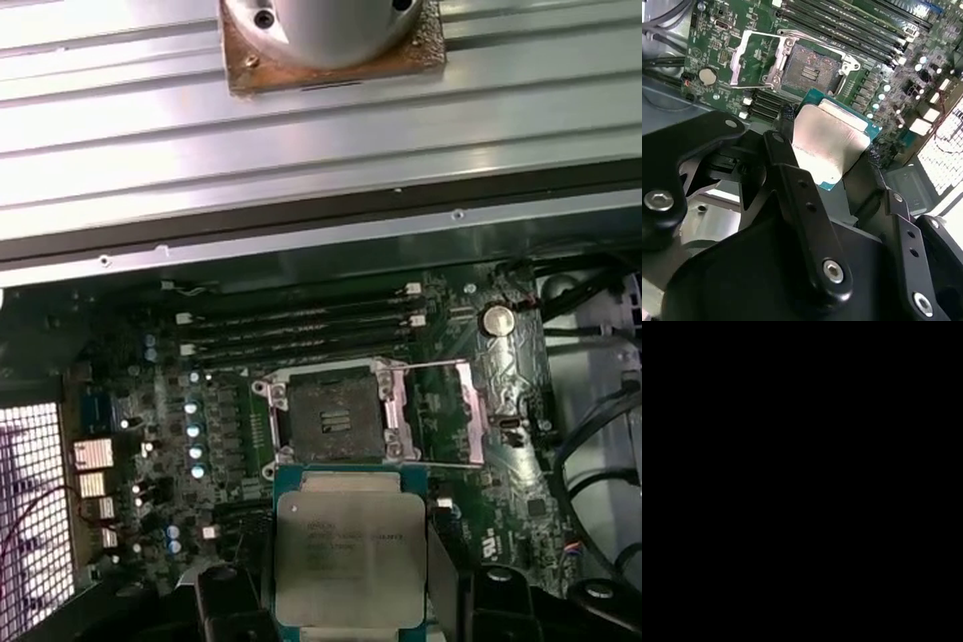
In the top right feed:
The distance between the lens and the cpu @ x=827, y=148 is 0.147 meters.
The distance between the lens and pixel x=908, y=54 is 0.299 meters.
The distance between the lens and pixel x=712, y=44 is 0.302 meters.
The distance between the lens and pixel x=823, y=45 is 0.297 meters.
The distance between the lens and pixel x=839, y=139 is 0.143 meters.
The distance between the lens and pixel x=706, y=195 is 0.233 meters.
